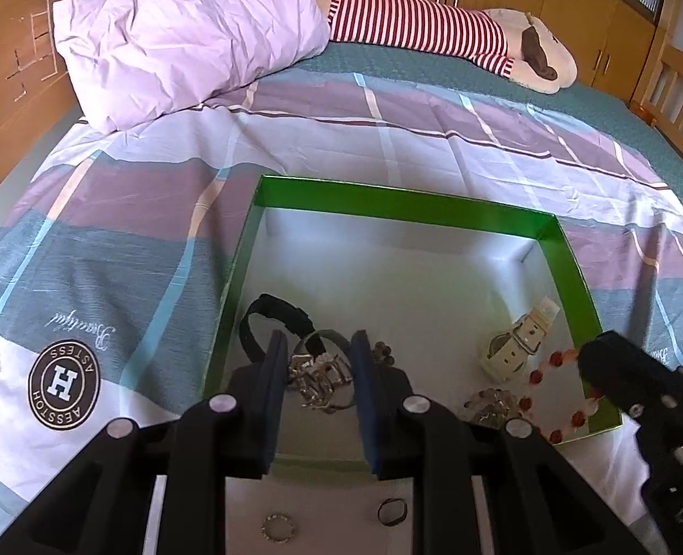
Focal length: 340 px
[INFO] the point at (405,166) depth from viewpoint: 0.42 m.
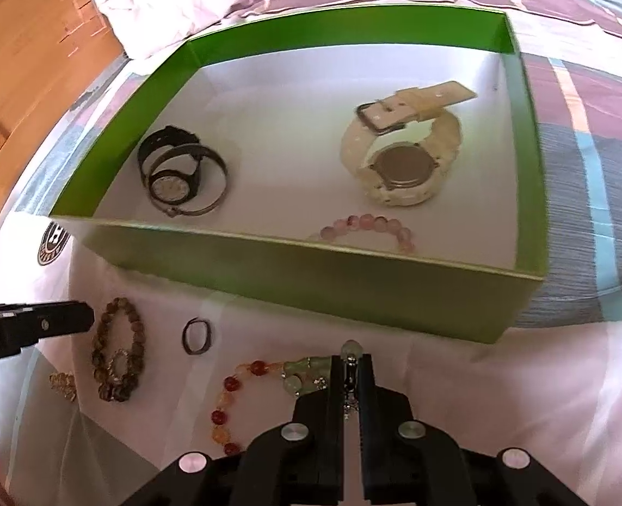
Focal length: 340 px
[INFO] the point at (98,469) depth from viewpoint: 0.16 m.
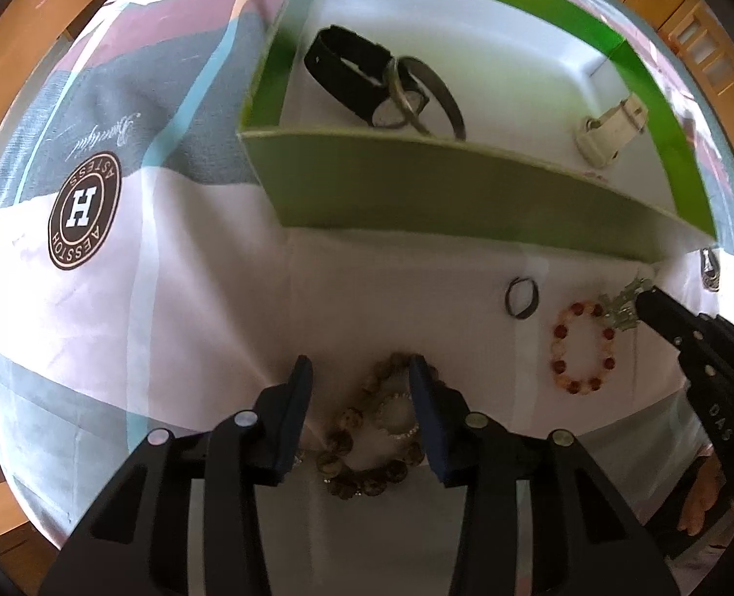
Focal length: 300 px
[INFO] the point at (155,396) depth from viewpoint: 0.12 m.
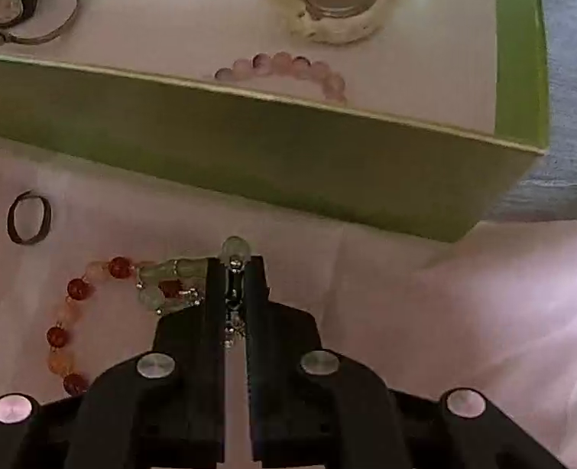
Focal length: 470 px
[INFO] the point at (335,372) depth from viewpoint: 0.08 m.
